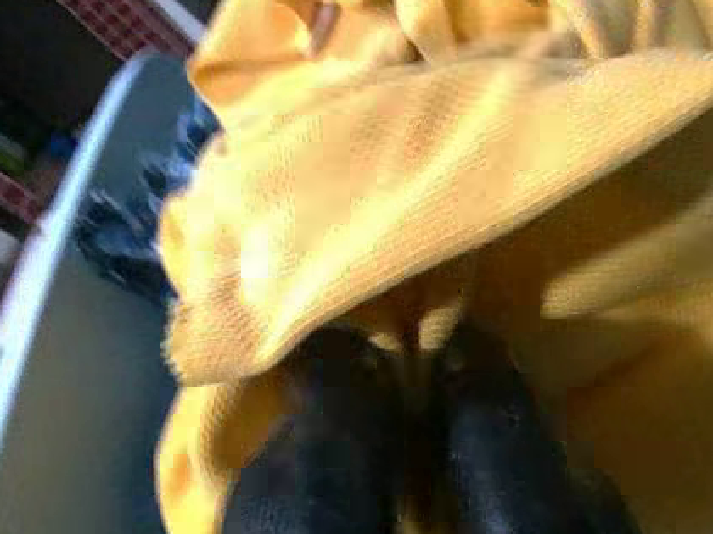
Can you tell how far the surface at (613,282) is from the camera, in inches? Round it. ~4 in.
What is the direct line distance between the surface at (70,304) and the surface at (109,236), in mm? ~39 mm.
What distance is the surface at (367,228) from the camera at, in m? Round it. ~0.08 m.
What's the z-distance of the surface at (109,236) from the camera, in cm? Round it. ~35 cm.
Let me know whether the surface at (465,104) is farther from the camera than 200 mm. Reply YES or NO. NO.
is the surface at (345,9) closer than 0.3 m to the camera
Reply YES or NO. YES.
